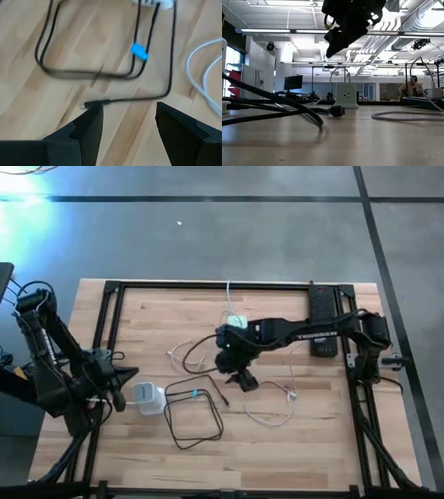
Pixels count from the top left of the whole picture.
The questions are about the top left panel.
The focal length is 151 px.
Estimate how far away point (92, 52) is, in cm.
26.0
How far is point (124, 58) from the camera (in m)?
0.25
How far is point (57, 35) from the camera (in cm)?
27.1
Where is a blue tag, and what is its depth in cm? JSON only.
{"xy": [139, 51], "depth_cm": 24.1}
